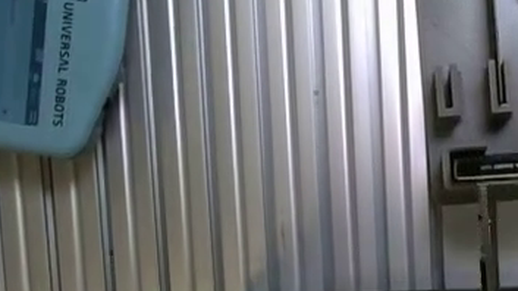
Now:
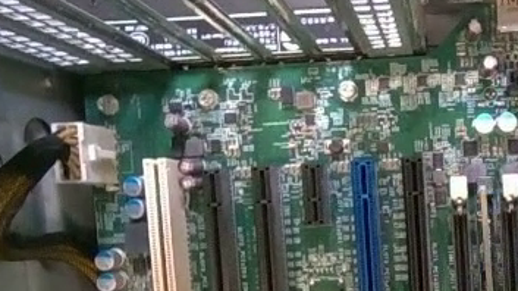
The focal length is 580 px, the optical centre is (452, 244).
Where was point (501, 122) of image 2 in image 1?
out of view
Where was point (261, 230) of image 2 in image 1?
out of view
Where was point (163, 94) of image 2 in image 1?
out of view
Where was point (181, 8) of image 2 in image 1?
out of view
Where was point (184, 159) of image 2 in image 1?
out of view
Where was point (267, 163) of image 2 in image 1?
out of view
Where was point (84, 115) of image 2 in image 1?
out of view
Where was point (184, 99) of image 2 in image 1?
out of view
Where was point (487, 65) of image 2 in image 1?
out of view
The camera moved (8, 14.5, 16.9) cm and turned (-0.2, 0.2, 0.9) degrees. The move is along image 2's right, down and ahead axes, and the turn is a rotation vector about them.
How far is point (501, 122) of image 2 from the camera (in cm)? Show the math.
Match in image 1: out of view, so can't triangulate
Estimated depth ≈ 23.4 cm
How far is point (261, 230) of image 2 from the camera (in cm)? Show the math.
Match in image 1: out of view, so can't triangulate
Estimated depth ≈ 23.5 cm
